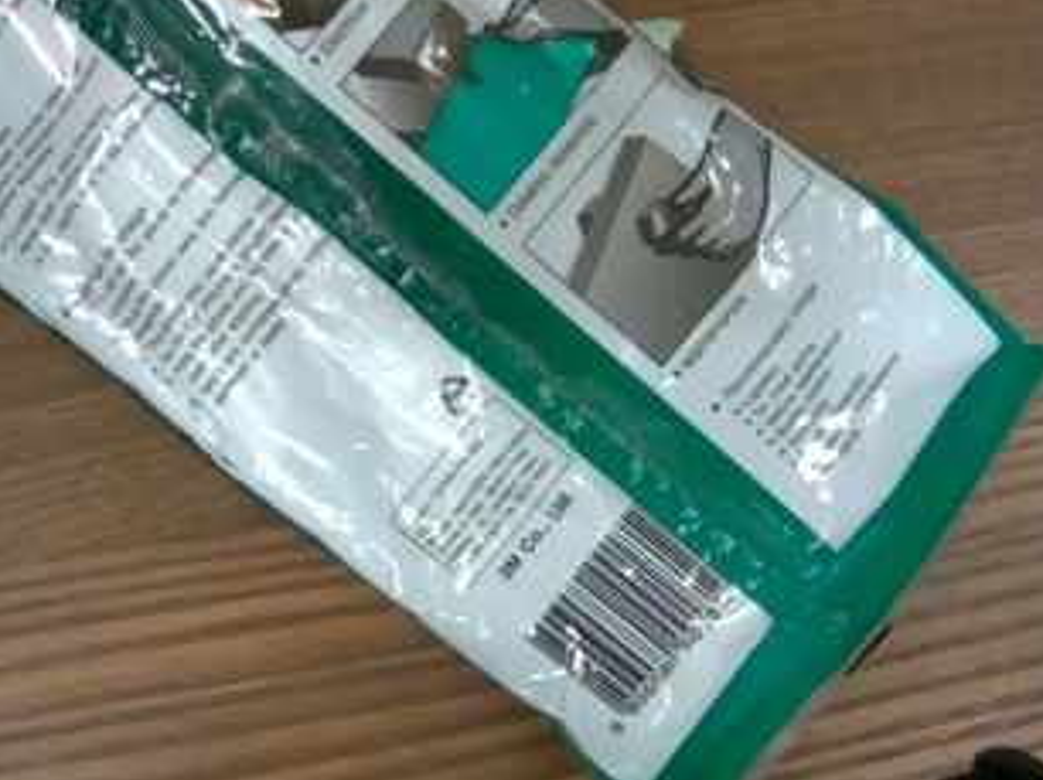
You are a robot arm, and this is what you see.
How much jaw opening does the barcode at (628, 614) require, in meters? 0.035 m
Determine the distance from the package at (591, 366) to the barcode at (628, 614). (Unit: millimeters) 53 mm
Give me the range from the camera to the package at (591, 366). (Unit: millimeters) 224 mm
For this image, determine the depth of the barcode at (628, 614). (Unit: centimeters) 23.2 cm
